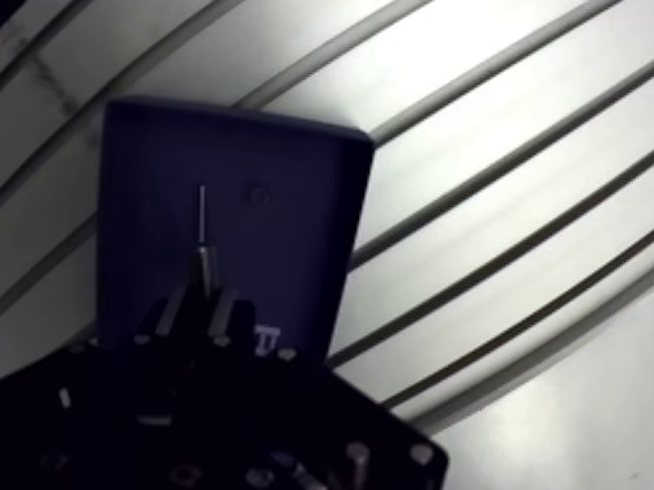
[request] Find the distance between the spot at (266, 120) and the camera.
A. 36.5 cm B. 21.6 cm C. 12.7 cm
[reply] B.
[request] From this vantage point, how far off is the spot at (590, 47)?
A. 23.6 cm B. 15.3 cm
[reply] A.
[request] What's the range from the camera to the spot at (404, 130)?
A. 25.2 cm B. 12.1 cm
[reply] A.
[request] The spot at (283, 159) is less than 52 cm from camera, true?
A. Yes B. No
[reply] A.
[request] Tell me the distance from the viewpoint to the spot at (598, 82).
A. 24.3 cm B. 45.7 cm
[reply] A.
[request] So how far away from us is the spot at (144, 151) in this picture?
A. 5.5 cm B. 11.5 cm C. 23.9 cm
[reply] C.
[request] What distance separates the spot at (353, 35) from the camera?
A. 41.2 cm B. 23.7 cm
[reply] B.
